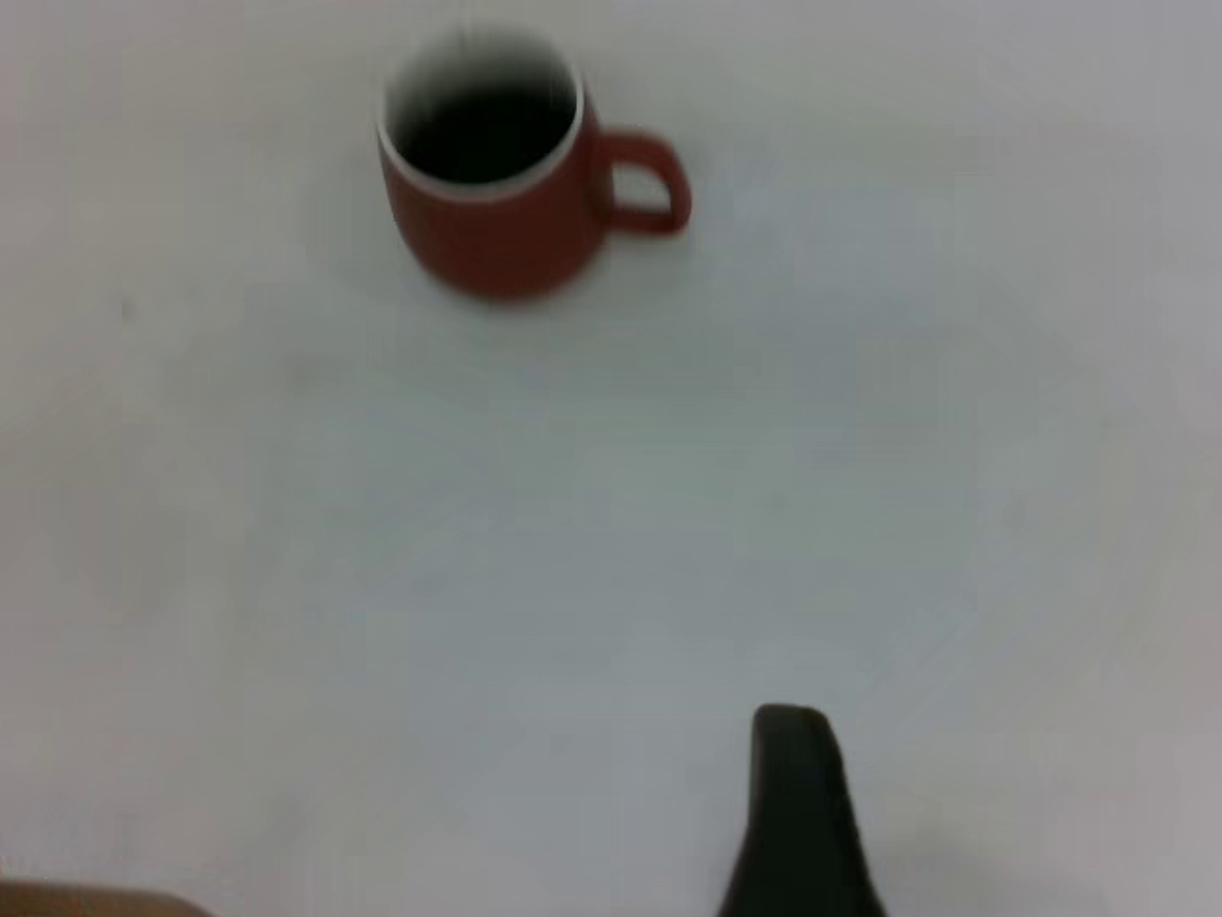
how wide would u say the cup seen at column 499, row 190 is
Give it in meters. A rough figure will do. 0.09
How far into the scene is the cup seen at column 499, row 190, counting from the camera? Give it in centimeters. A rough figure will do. 44
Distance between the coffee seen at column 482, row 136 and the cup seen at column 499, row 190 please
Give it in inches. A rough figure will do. 3
